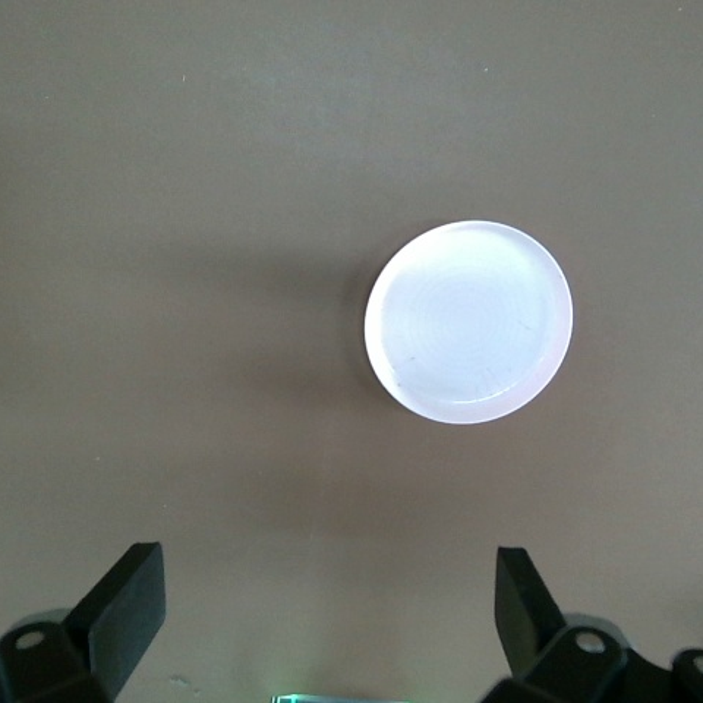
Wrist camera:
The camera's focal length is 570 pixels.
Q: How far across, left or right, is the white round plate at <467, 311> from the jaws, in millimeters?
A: right: 99 millimeters
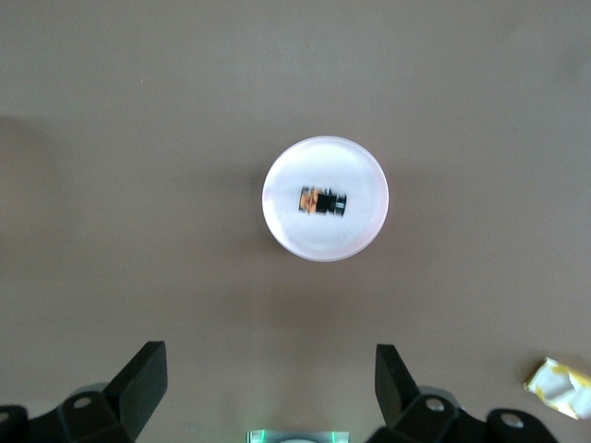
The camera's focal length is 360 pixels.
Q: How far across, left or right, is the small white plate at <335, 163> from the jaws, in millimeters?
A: right: 69 millimeters
